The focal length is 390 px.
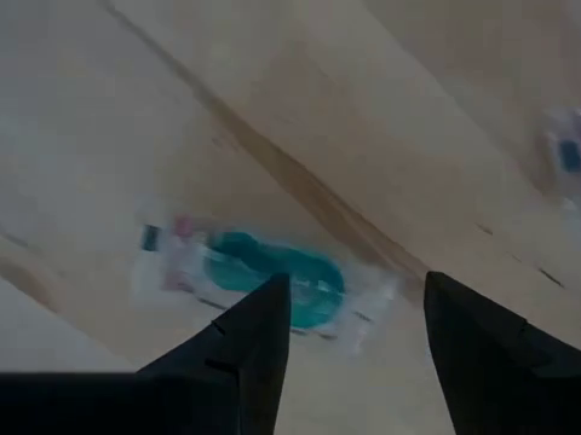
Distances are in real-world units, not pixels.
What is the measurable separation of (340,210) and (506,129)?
0.056 meters

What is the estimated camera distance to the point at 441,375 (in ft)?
0.292

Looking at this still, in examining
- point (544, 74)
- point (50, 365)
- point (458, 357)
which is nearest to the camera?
point (458, 357)

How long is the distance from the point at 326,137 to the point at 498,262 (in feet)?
0.232

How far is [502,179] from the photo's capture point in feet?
0.390

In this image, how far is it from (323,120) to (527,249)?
79 millimetres

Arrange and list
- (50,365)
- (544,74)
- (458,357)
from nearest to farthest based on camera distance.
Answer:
1. (458,357)
2. (544,74)
3. (50,365)

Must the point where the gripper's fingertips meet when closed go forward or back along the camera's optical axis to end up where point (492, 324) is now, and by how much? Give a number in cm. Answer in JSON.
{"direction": "back", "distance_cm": 3.9}

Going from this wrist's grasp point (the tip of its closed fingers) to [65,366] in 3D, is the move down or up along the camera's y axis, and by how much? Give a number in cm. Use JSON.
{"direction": "down", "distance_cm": 3.5}

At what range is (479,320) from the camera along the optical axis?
71 millimetres

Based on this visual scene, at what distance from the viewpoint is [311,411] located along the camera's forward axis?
0.146 metres

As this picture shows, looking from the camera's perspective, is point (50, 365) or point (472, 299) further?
point (50, 365)

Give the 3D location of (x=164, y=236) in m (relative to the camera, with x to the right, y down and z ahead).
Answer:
(-0.041, 0.006, 0.129)

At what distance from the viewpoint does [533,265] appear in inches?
4.97

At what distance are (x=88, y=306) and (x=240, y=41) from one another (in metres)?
0.100

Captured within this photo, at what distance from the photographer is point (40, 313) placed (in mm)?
138

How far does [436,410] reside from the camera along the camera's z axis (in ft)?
0.471

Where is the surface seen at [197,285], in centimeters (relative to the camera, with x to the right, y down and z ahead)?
(-3.1, 2.3, 13.3)

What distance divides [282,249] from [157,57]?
0.222ft

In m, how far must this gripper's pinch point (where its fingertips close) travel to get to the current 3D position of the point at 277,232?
0.031

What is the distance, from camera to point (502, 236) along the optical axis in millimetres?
124

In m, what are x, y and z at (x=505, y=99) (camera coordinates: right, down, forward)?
(0.064, -0.035, 0.112)

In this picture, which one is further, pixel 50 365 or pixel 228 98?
pixel 50 365

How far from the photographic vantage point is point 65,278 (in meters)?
0.134

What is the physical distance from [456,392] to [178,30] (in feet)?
0.380

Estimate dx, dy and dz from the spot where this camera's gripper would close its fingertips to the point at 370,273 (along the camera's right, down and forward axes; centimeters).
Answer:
(1.0, 0.0, 2.1)

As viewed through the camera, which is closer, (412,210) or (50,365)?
(412,210)
